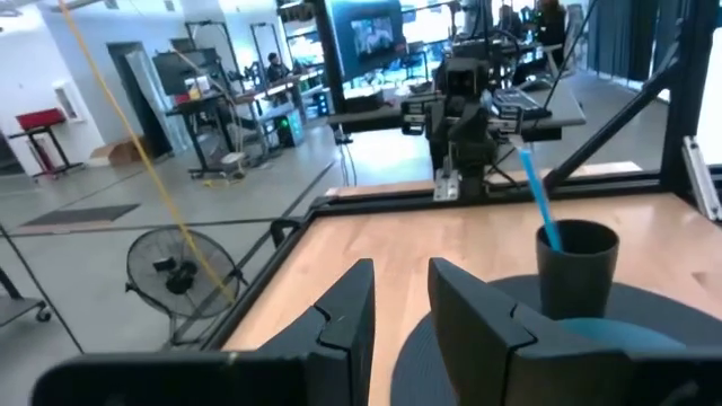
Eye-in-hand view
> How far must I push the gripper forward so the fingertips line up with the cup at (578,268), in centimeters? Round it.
21 cm
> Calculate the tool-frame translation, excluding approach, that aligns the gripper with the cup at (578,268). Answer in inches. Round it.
right by 8 in, down by 5 in
